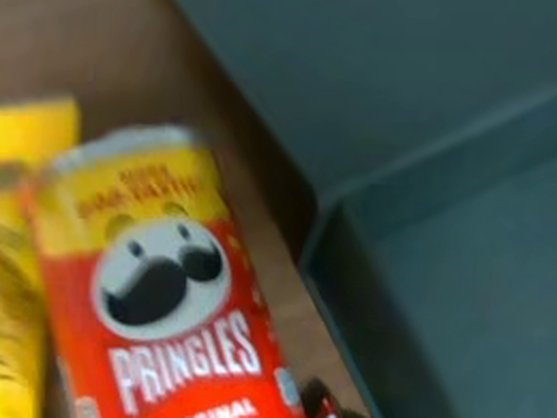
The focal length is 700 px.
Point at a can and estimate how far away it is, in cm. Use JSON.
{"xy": [187, 416], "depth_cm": 18.3}
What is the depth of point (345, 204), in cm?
19.0
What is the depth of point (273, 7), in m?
0.25
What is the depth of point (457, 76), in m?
0.21
